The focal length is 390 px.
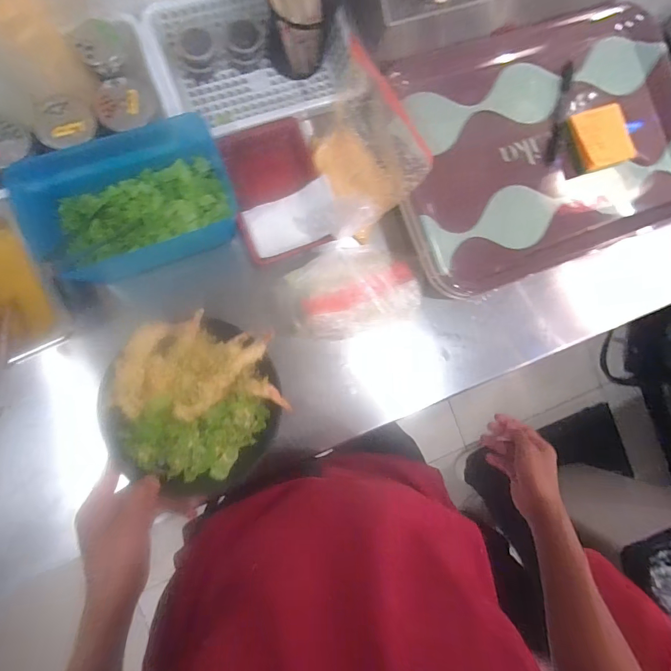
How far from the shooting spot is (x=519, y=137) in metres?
0.543

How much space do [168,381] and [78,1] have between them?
421 mm

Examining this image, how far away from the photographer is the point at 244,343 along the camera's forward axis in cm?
42.2

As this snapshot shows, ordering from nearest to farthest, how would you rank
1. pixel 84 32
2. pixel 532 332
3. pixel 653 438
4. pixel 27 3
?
pixel 27 3 < pixel 84 32 < pixel 532 332 < pixel 653 438

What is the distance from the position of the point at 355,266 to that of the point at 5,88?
413 mm

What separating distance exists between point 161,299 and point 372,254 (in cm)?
30.3

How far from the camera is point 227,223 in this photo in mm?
478

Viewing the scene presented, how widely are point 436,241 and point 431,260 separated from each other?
0.078 feet

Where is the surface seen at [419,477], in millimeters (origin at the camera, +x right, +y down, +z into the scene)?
(117, 200, 549)

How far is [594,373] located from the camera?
60.39 inches

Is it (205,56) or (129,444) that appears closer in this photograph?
(129,444)

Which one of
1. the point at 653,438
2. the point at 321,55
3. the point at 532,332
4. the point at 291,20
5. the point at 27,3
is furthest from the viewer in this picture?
the point at 653,438

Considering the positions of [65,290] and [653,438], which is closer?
[65,290]

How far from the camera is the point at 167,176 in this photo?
0.477 meters

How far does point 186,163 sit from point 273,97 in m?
0.166

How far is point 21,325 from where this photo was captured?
0.461 meters

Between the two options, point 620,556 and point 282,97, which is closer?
point 282,97

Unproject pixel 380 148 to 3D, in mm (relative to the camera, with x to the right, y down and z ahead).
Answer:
(57, -240, 503)

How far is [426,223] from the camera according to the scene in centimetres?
50.1

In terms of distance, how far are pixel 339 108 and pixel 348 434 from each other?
43.2 centimetres

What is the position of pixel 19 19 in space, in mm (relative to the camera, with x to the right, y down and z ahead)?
(-297, -296, 355)

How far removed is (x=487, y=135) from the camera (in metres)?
0.540

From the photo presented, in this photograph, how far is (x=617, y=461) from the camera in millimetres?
1491
